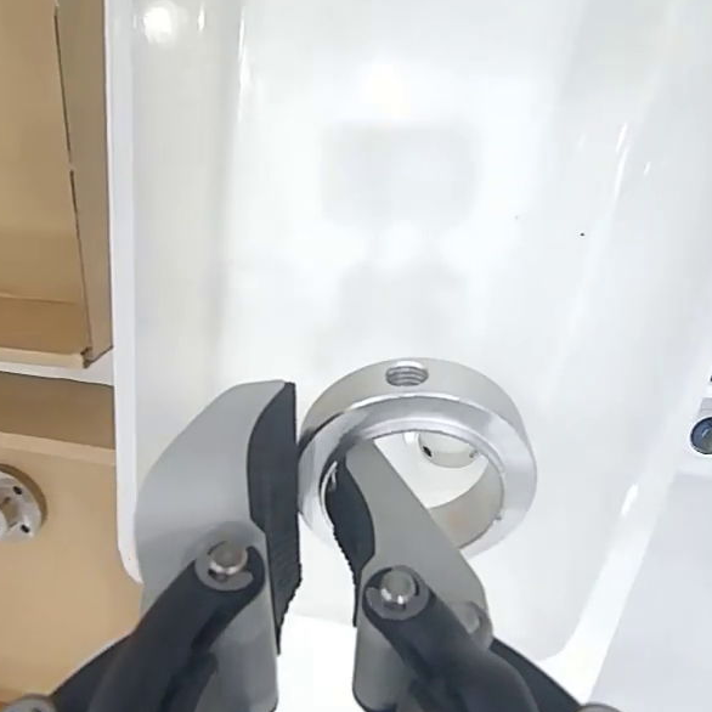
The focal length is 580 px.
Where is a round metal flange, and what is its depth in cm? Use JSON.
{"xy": [0, 502], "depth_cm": 35.8}
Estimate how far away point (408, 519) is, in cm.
10.7
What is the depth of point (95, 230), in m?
0.238
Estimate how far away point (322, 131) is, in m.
0.255
